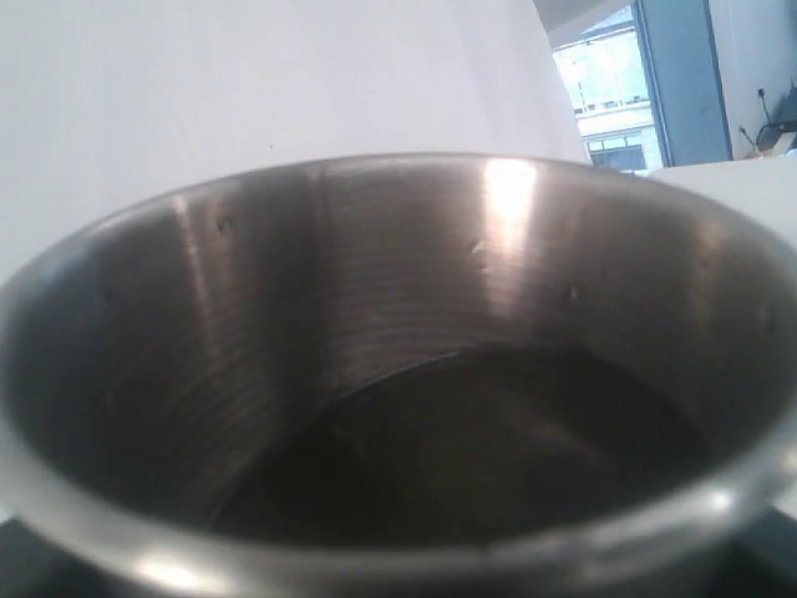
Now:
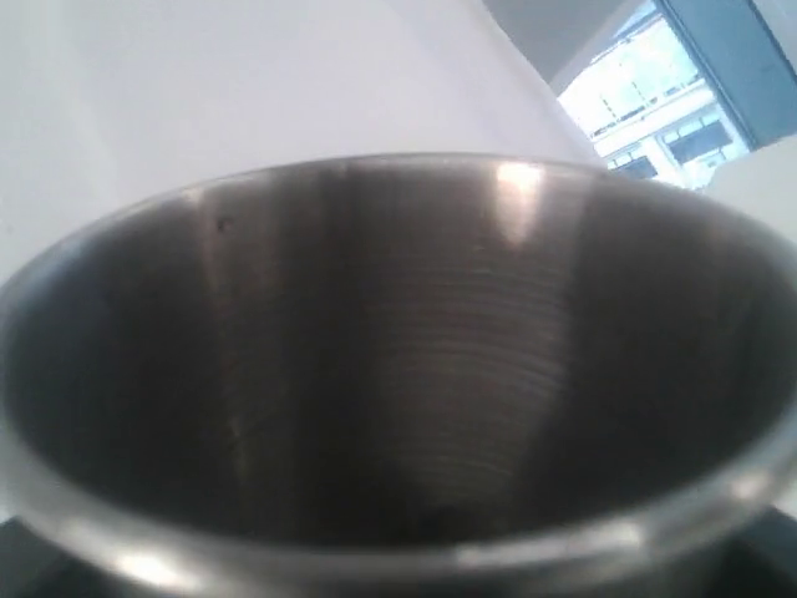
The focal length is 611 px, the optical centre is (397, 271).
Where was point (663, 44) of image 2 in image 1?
[617, 57]
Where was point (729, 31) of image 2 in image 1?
[676, 65]
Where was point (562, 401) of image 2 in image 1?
[535, 289]
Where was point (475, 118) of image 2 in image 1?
[454, 50]
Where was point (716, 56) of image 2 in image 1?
[658, 84]
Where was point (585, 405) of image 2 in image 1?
[558, 296]
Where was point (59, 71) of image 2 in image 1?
out of view
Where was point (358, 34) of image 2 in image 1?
out of view
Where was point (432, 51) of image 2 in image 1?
out of view
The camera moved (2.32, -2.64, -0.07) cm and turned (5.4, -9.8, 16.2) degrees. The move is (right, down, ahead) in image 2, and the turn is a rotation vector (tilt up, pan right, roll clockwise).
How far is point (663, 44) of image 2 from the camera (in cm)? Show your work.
Same point in image 1: (617, 57)
Lens distortion: small
Corrected for the turn = (617, 57) rotated by (-5.4, 9.8, -16.2) degrees = (667, 38)
Parallax in y = 38 - 44 = -6 px, too small to triangulate
Depth ~ 237.4 cm
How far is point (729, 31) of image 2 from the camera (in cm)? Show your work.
Same point in image 1: (676, 65)
Lens distortion: small
Corrected for the turn = (676, 65) rotated by (-5.4, 9.8, -16.2) degrees = (733, 24)
Parallax in y = 24 - 31 = -7 px, too small to triangulate
Depth ~ 221.5 cm
